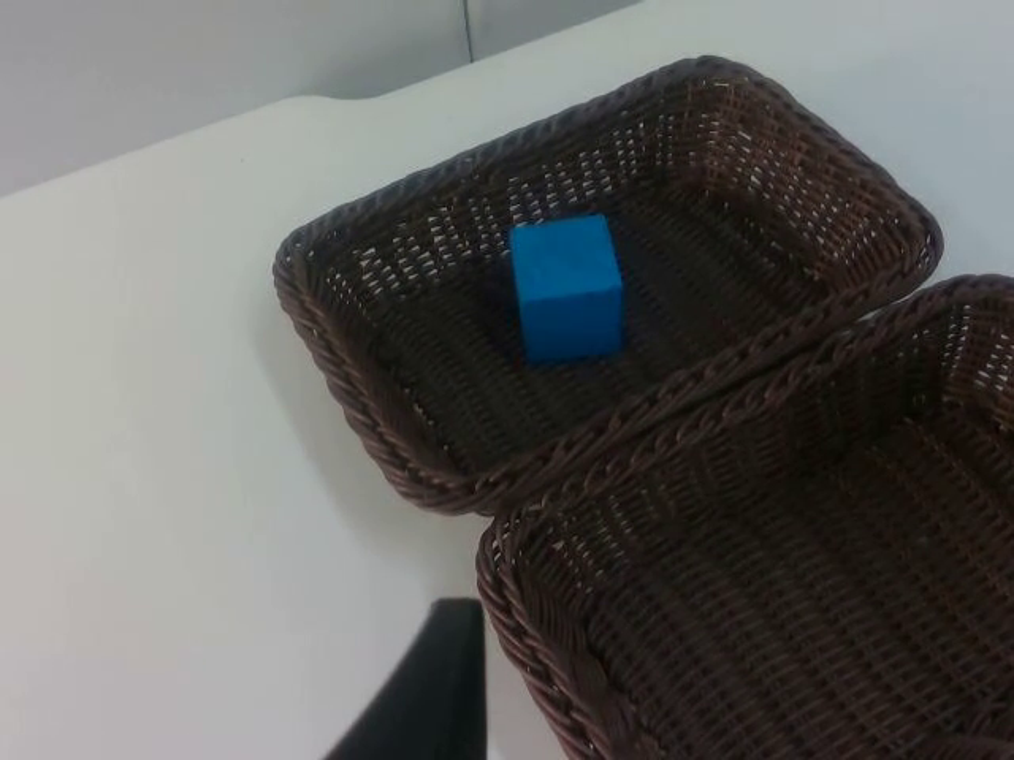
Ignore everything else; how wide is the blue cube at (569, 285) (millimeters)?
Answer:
50 millimeters.
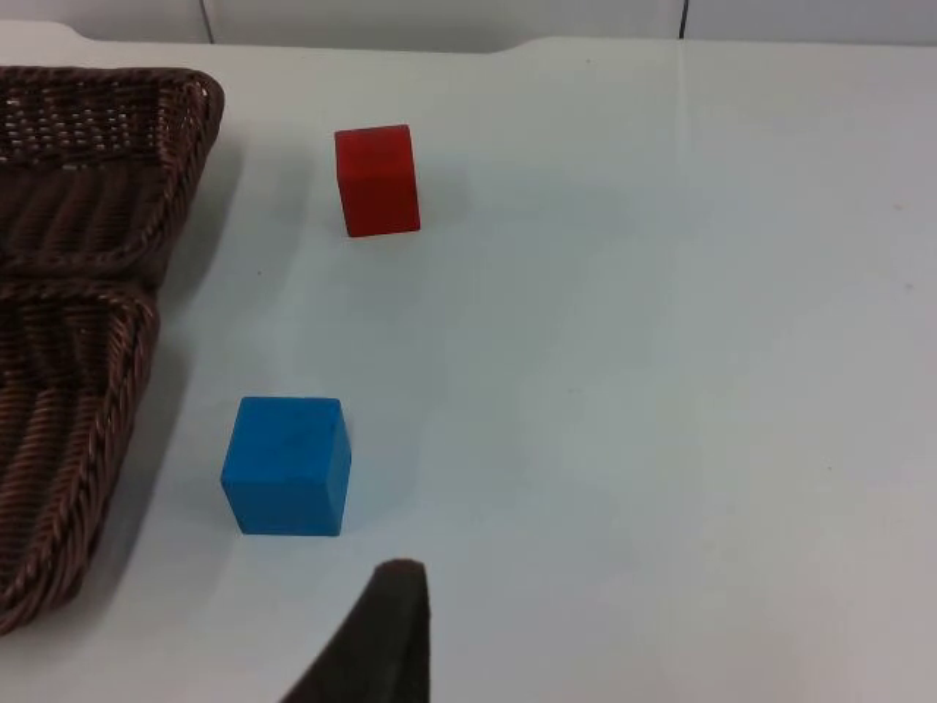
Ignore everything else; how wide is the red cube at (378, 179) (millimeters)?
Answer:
47 millimeters.
